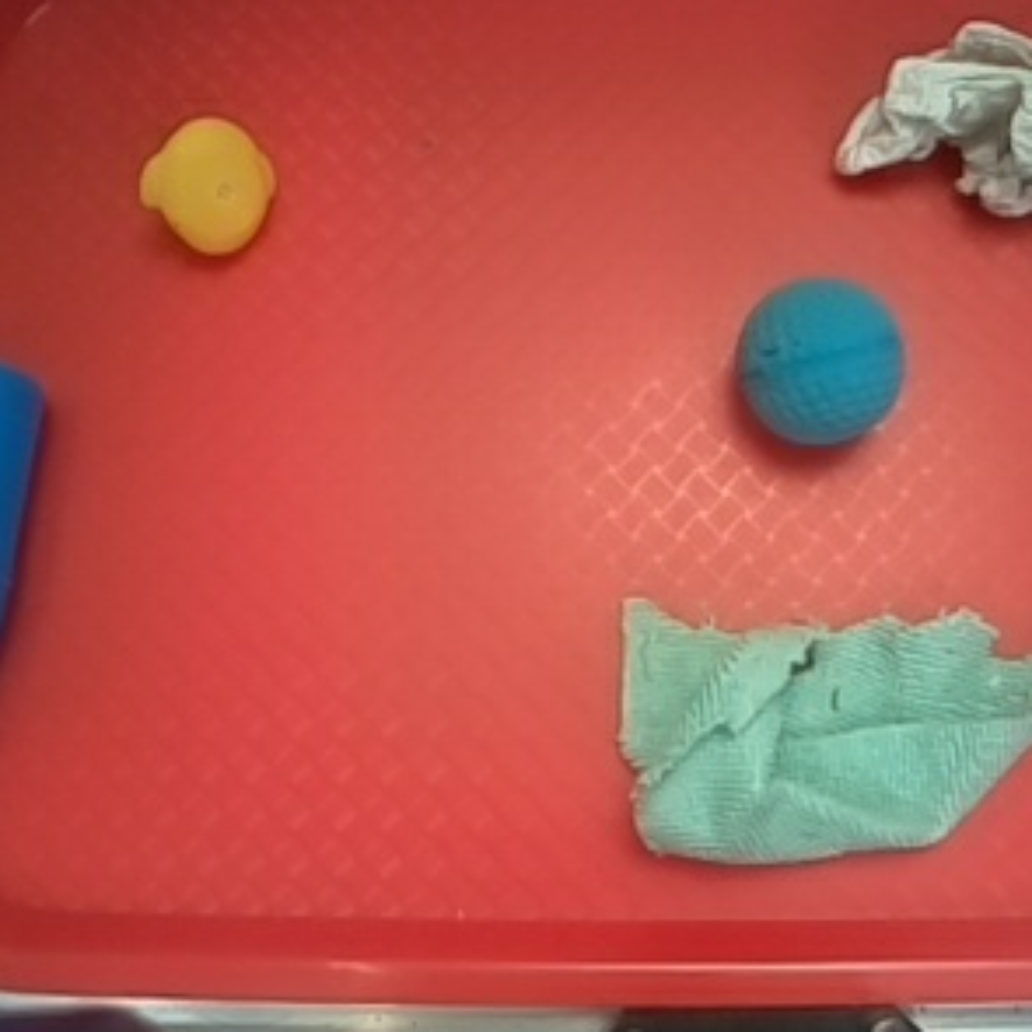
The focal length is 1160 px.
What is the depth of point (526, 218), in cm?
31.5
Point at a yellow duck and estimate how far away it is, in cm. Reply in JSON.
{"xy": [208, 180], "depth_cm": 29.2}
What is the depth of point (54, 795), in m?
0.294
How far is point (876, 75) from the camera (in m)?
0.323
